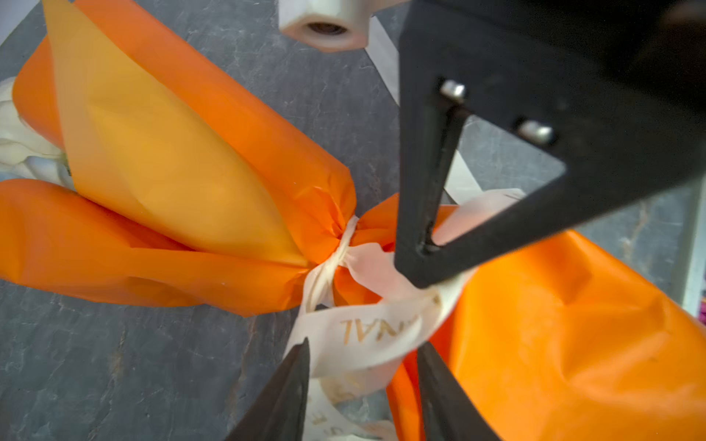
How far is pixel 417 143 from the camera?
7.4 cm

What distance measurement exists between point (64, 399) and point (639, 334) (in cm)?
36.5

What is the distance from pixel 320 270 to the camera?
0.14 metres

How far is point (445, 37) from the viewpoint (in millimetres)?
57

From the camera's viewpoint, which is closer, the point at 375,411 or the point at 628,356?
the point at 628,356

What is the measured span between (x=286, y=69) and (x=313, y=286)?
21.4 centimetres

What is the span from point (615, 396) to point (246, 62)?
13.57 inches

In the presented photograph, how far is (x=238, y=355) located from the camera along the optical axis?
7.40 inches

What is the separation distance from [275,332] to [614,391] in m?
0.19

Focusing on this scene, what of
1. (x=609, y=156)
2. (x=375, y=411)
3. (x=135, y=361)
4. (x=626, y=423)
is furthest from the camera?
(x=135, y=361)

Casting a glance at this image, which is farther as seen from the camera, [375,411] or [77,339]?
[77,339]

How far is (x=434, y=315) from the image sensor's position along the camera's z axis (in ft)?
0.29

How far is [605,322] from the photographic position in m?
0.11

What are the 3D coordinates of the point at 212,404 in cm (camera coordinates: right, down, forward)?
(-10.6, 12.9, 18.2)

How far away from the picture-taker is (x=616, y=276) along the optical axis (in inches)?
4.33

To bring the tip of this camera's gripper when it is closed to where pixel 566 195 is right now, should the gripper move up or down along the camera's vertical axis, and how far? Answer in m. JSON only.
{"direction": "up", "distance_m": 0.055}

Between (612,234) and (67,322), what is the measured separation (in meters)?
0.44

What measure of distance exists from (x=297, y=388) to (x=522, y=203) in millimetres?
83

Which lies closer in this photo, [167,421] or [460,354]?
[460,354]

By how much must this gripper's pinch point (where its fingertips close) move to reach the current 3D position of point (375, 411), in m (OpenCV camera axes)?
(0.013, 0.074, 0.077)

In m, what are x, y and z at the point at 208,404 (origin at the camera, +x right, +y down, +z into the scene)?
(-0.109, 0.129, 0.182)

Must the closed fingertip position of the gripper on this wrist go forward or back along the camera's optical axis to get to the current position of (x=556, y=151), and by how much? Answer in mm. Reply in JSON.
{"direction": "back", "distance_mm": 43}

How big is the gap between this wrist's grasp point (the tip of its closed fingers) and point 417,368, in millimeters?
25

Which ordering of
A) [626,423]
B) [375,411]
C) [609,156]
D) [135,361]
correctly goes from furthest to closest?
[135,361] > [375,411] > [626,423] > [609,156]

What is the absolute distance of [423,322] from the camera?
0.09 meters

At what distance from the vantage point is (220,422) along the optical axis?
17.8 centimetres

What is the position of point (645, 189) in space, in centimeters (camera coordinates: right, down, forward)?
(5.2, -0.5, 4.4)
